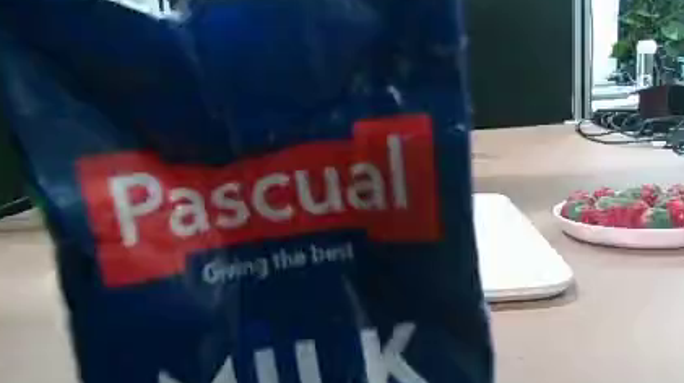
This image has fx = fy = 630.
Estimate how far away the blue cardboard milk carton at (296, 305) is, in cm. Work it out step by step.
Actual size: about 6.5 cm
Endpoints: (72, 333), (479, 283)
Size in the image = sqrt((479 - 72)^2 + (333 - 283)^2) = 410 px
Depth = focal length * actual size / size in the image = 630 * 6.5 / 410 = 10.0 cm
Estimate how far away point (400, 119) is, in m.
0.095
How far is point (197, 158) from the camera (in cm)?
9.3
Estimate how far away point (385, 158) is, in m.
0.096
